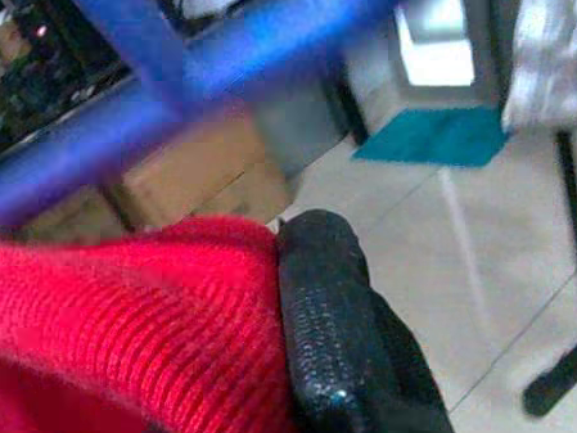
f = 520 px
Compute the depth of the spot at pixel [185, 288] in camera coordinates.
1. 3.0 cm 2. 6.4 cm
2. 6.4 cm

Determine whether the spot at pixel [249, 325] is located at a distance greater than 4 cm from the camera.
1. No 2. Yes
2. Yes

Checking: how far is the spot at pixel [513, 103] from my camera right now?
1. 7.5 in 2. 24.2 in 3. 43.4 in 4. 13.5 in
2. 24.2 in

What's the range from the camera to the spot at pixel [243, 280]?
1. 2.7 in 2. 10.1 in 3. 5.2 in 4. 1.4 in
1. 2.7 in

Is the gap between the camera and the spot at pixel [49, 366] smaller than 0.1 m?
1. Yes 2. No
1. Yes

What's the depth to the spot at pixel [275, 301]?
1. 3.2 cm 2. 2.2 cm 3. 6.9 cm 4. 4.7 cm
3. 6.9 cm

